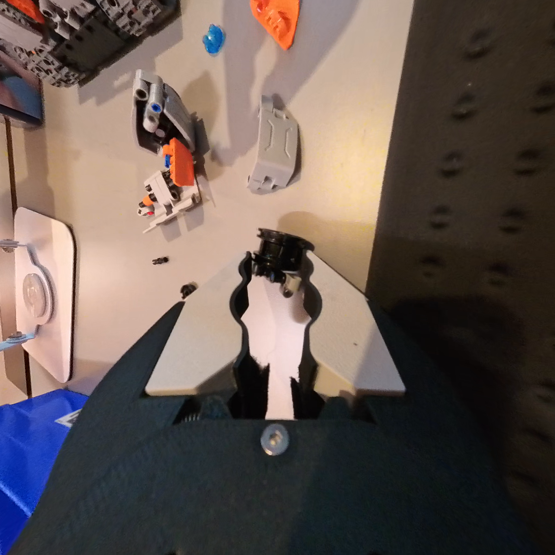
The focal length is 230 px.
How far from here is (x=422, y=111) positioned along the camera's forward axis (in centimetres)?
10.4

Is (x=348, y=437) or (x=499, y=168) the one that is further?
(x=499, y=168)

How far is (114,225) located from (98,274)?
6.6 cm

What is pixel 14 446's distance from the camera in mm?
204

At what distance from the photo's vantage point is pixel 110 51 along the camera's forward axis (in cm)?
20.0

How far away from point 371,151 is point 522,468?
0.16 meters

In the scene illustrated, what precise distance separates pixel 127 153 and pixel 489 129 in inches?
10.63

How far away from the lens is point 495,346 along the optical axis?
99 millimetres

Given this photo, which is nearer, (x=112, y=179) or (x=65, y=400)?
(x=112, y=179)

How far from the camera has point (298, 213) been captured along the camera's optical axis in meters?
0.15

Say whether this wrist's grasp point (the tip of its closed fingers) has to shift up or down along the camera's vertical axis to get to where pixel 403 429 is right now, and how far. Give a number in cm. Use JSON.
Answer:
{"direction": "down", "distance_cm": 5.1}

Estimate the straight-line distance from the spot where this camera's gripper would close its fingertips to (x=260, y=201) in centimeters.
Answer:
4.2

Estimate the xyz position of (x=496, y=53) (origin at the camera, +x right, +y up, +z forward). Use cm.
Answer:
(8.5, 8.6, 9.0)

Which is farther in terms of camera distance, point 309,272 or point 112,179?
point 112,179

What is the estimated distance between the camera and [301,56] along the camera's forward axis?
0.14 meters

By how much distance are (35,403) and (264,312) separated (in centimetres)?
34.0

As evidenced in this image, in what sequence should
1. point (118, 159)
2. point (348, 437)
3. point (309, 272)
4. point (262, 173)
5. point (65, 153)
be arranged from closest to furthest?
point (348, 437) → point (309, 272) → point (262, 173) → point (118, 159) → point (65, 153)

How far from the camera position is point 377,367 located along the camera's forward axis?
0.07 m

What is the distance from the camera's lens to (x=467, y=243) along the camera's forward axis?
0.327 ft

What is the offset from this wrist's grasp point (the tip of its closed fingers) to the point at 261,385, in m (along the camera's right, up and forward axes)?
(-0.013, -0.099, 0.028)

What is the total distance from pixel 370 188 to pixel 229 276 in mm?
94

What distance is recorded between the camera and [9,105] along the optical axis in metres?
0.26

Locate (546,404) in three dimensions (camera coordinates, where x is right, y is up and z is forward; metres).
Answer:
(0.108, -0.051, 0.093)

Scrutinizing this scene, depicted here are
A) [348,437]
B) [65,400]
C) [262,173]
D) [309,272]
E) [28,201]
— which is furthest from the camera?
[28,201]

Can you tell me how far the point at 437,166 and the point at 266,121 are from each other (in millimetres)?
95

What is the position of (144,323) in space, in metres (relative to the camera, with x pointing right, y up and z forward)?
(-0.136, -0.047, 0.238)

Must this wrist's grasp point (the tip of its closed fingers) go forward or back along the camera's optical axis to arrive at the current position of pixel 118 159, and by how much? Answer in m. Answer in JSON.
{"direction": "forward", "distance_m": 0.079}
